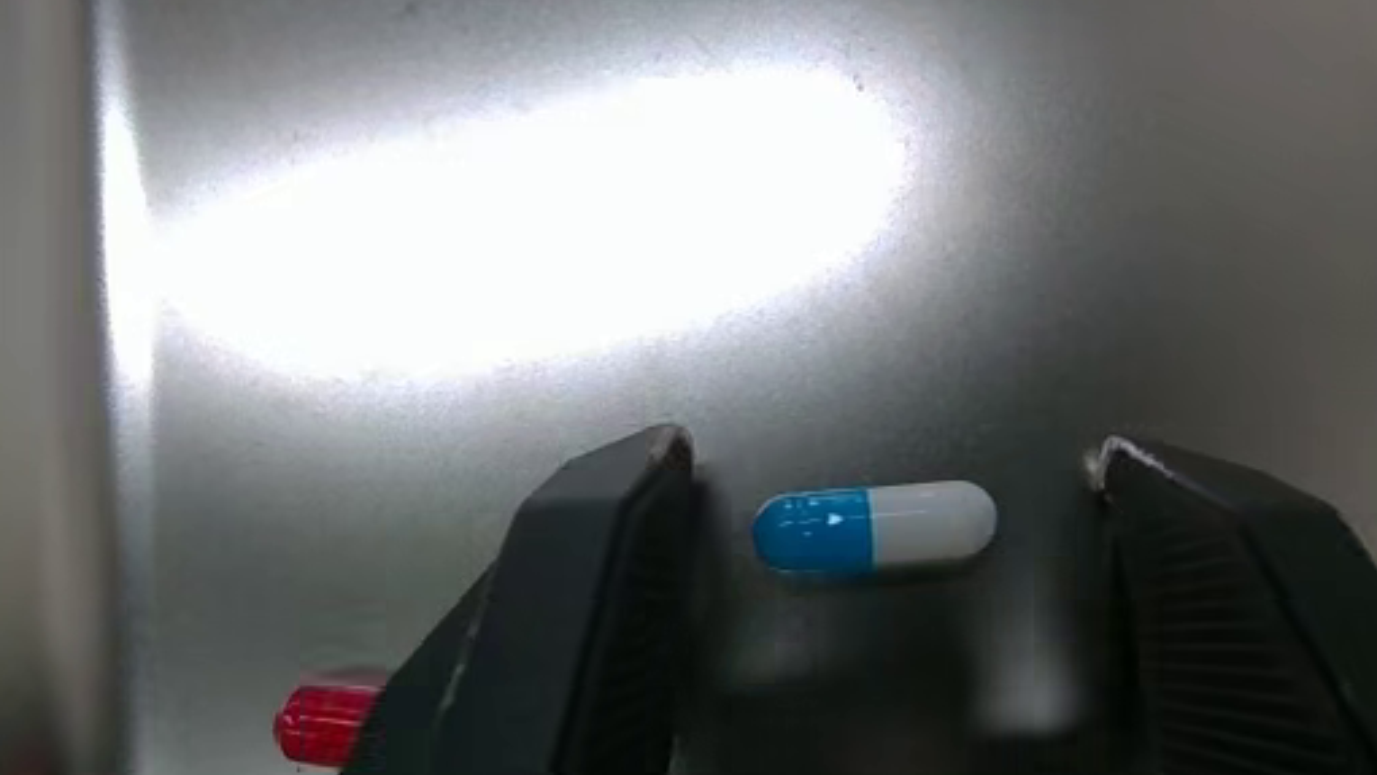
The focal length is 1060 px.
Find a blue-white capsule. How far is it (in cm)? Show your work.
Location: (846, 530)
Endpoints: (754, 537), (993, 521)
Apparent size = √((993 - 754)² + (537 - 521)²) = 240 px
True size ≈ 2.3 cm
Depth = focal length · true size / apparent size = 1060 · 2.3 / 240 = 10.2 cm
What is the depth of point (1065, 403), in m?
0.110
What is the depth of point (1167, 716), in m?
0.094
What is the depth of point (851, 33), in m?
0.119
